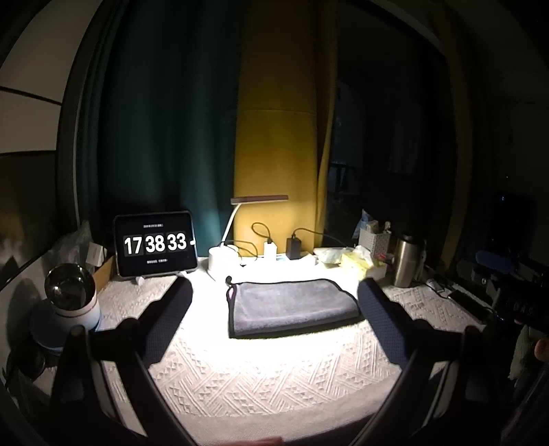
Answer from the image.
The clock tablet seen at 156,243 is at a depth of 55.3 cm.
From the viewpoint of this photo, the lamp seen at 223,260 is 60.5 cm away.
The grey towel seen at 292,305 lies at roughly 48.5 cm from the camera.
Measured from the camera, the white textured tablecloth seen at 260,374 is 29.2 cm away.
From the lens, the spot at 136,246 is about 51.5 cm away.
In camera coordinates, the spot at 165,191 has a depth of 60.6 cm.
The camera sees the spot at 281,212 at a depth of 69.1 cm.
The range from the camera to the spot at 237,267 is 65.3 cm.
